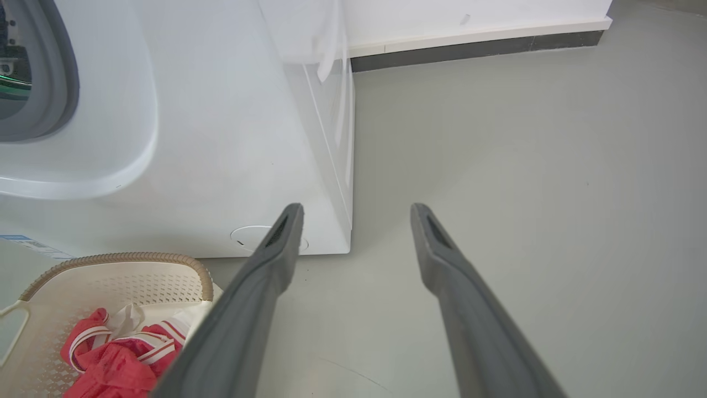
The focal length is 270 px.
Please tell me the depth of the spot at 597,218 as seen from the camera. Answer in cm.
44.4 cm
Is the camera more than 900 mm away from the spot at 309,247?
no
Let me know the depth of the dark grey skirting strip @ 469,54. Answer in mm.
753 mm
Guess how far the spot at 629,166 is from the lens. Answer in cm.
48.9 cm
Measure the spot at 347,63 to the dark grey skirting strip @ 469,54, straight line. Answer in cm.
35.5 cm
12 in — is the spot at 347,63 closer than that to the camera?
no
